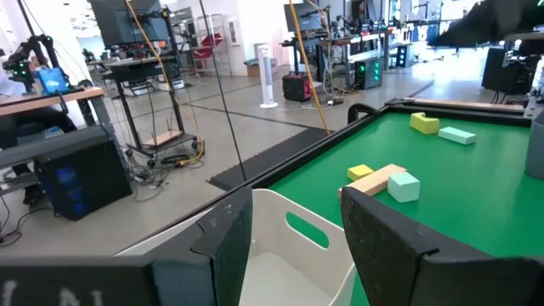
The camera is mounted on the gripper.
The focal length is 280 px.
For alignment with the white bin at <299, 273>, would you move the gripper left or right?

Hmm, right.

For this image, determine the depth of the white bin at <299, 273>. (in mm)

I'd estimate 283 millimetres.

How far does the TCP still need to travel forward to reach the level of the yellow block at <359, 171>? (in mm)

314 millimetres more.

Relative to the claw's center line in the wrist camera, how far up or down is the white bin at <299, 273>? (in mm)

About 155 millimetres down.

